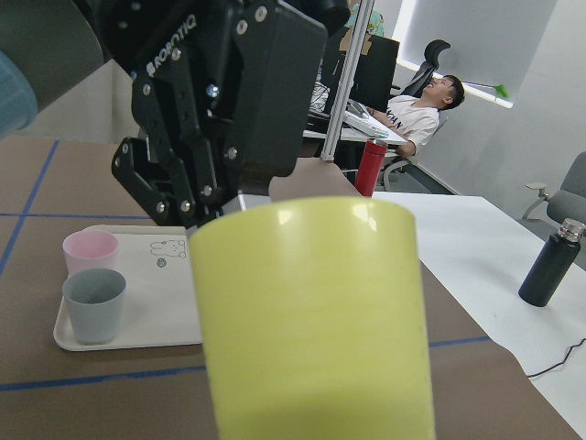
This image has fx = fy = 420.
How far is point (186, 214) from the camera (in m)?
0.19
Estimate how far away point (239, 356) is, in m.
0.12
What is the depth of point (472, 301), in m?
1.03
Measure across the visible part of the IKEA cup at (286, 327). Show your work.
Real span ≈ 6.9 cm
Edge pixels: (204, 336), (423, 313)
Apparent span = sqrt((423 - 204)^2 + (336 - 313)^2) = 220 px
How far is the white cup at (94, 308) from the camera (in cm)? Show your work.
Real span ≈ 10.2 cm
Edge pixels: (94, 269), (94, 344)
Apparent span = 344 - 269 = 75 px
Depth = focal length * real span / apparent span = 420 * 10.2 / 75 = 57.1 cm
